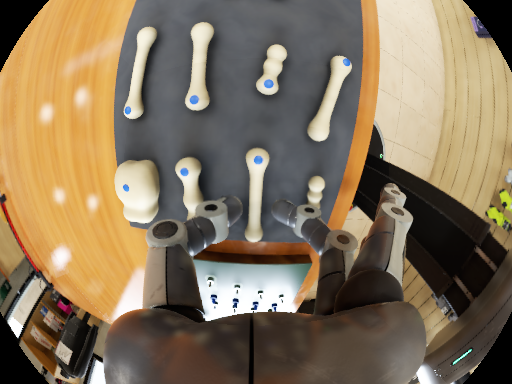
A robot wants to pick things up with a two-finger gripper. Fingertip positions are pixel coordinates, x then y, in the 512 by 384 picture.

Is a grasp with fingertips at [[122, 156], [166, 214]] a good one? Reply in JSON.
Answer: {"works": true}

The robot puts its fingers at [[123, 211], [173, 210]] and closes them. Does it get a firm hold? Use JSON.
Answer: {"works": true}

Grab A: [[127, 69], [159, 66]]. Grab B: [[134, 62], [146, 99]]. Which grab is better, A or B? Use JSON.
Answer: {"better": "A", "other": "finger_hits_object"}

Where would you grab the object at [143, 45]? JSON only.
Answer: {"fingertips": [[129, 74], [155, 70]]}

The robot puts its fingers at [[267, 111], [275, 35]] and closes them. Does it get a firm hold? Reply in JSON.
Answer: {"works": true}

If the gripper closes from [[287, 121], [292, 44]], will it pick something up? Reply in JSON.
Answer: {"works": false, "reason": "slips"}

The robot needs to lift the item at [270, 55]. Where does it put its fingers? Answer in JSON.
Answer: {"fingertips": [[250, 66], [291, 76]]}

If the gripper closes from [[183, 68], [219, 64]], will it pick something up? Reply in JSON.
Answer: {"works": true}

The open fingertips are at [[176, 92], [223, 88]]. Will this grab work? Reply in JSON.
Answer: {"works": true}

